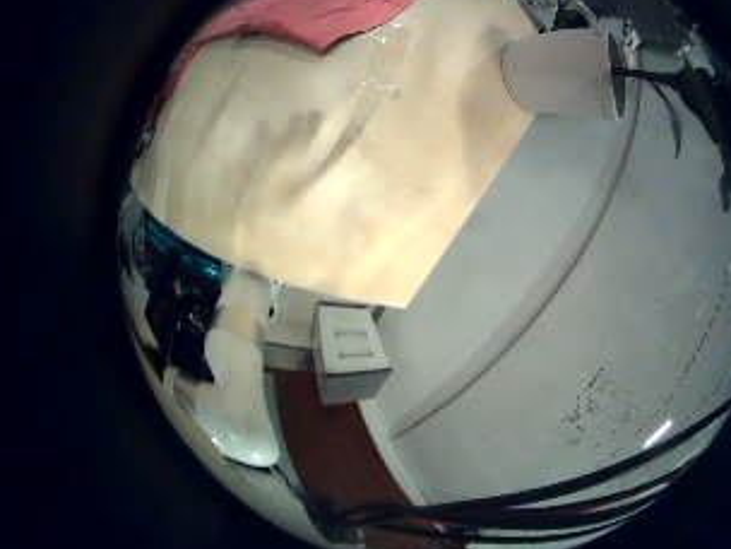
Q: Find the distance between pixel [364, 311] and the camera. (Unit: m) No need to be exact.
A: 1.39 m
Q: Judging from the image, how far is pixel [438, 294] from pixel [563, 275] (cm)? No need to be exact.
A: 63 cm
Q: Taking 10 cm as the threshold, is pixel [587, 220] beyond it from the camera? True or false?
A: True
